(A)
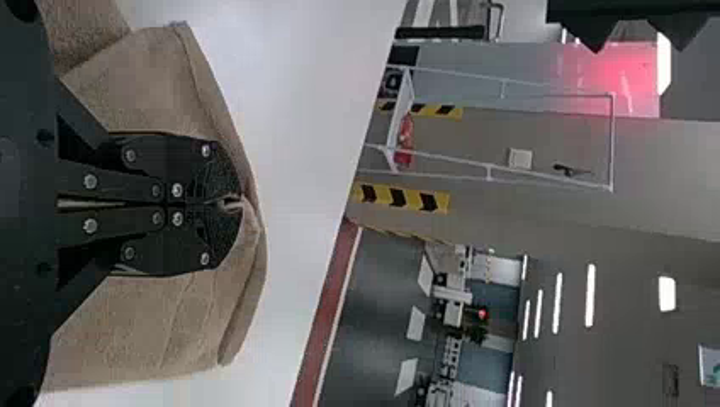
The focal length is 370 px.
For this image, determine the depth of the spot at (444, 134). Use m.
2.31 metres

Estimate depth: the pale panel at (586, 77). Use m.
2.34 metres

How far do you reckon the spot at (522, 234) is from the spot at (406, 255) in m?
3.15 metres

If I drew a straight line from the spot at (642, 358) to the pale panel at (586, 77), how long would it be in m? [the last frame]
3.07 metres

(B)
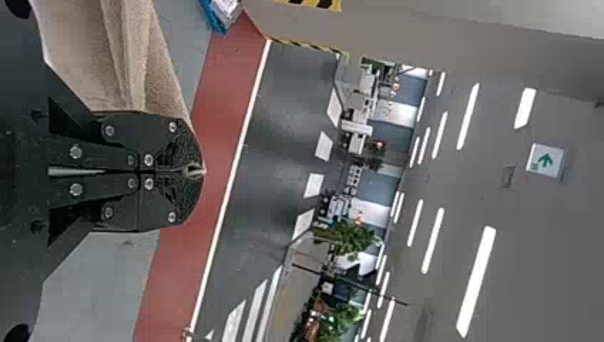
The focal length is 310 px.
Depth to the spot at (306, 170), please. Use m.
6.17 metres

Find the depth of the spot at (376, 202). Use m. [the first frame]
2.32 metres

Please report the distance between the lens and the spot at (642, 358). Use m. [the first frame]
3.69 metres

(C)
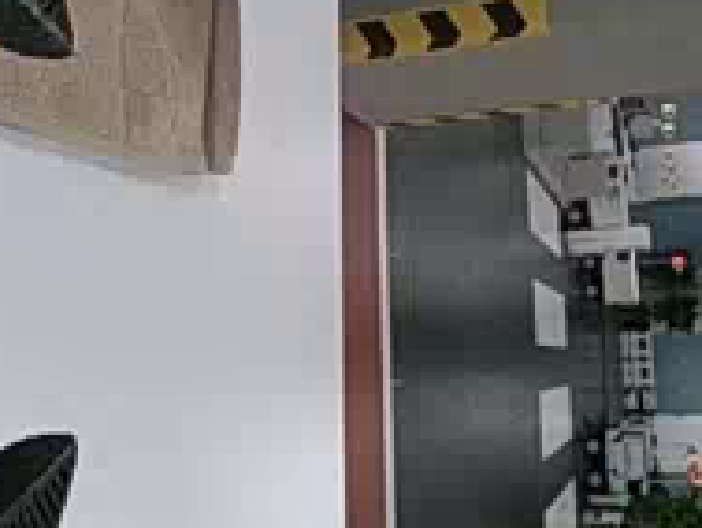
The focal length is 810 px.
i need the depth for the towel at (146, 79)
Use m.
0.42 metres

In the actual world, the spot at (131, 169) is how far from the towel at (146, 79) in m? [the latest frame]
0.05 metres

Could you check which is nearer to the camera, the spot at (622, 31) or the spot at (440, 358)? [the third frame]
The spot at (622, 31)

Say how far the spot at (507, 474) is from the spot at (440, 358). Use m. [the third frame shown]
1.59 metres

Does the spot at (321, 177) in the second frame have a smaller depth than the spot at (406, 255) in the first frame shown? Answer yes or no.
No

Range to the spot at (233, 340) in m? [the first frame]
0.36 metres

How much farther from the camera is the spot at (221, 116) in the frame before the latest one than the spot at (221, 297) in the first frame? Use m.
2.16 metres

